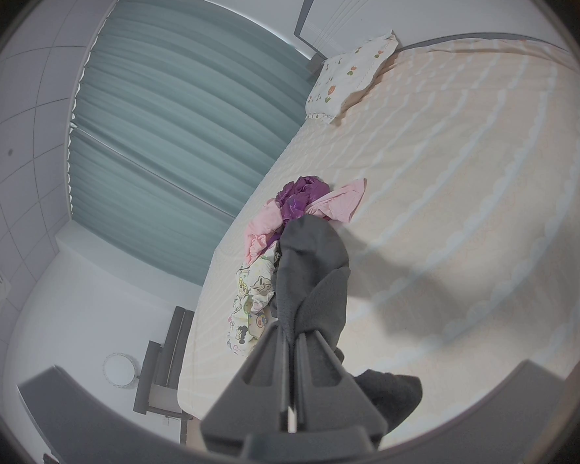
Seen from the camera, the point at [203, 362] lies at a depth of 0.6 m.
Seen from the camera, the point at [191, 143] lies at a depth of 1.4 m.
Seen from the camera, the point at [222, 199] lies at a depth of 1.8 m.
